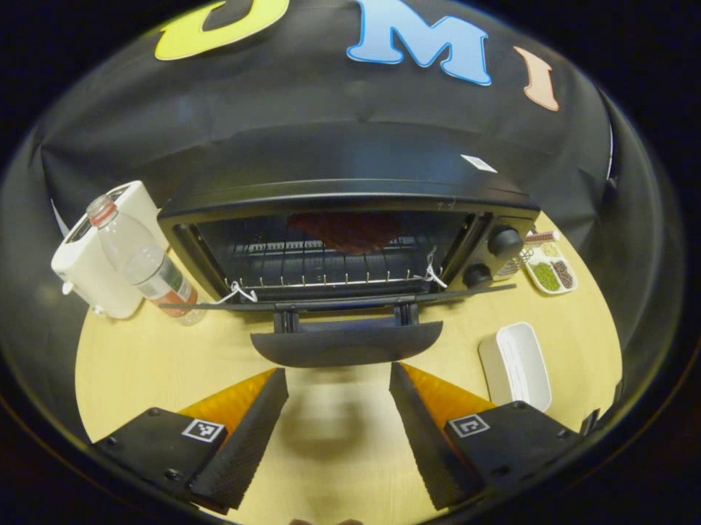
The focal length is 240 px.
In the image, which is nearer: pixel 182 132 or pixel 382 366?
pixel 382 366

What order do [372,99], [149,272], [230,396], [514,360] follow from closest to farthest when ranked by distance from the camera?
[230,396] < [149,272] < [514,360] < [372,99]

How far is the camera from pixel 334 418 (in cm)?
18.5

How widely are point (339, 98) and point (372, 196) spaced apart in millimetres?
327

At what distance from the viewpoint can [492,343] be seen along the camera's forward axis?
0.21 m

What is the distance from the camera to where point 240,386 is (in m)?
0.10

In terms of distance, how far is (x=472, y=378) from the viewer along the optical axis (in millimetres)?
214

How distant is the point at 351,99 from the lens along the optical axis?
0.30 meters

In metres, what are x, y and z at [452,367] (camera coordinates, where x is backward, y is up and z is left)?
(-0.226, -0.136, -0.120)

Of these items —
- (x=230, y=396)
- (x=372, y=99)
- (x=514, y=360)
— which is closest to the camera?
(x=230, y=396)

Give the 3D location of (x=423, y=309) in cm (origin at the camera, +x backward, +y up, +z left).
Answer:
(-27.8, -6.6, -9.2)

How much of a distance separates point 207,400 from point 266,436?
0.04 metres

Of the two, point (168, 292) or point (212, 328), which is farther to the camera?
point (212, 328)

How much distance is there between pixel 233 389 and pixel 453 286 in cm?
21.4

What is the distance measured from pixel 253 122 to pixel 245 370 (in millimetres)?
437

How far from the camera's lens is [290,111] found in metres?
0.31

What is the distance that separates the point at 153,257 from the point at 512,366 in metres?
0.43

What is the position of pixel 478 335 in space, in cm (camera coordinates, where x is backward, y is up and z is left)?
(-25.4, -10.4, -16.6)

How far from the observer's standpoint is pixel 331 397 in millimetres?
202

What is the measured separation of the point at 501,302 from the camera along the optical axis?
287 mm

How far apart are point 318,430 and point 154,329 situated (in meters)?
0.26

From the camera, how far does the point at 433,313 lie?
10.82 inches

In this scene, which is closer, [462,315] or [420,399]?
[420,399]
